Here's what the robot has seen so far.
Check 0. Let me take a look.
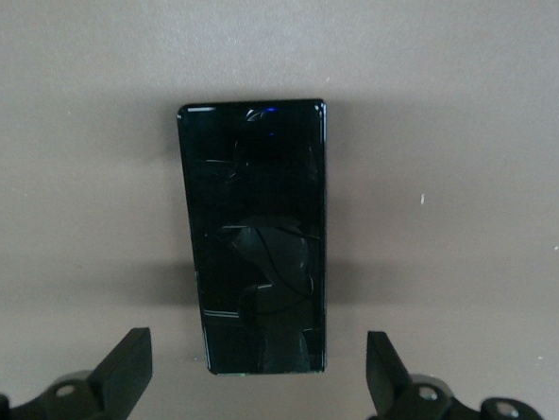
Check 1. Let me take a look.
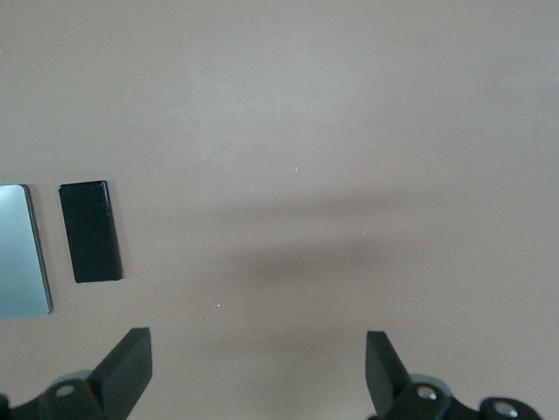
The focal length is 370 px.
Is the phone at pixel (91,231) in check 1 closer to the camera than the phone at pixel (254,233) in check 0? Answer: No.
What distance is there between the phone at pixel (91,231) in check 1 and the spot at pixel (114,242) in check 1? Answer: 3.9 centimeters.
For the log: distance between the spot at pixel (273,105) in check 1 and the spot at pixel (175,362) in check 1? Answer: 44.4 centimeters.
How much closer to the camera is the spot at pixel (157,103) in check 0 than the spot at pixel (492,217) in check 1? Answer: 37.7 centimeters.
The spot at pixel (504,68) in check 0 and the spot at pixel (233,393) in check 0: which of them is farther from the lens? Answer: The spot at pixel (233,393) in check 0.
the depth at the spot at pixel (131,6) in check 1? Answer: 51.9 centimeters.
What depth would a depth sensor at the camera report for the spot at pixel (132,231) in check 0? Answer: 20.2 centimeters.
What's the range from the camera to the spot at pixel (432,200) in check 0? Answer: 19.8 centimeters.
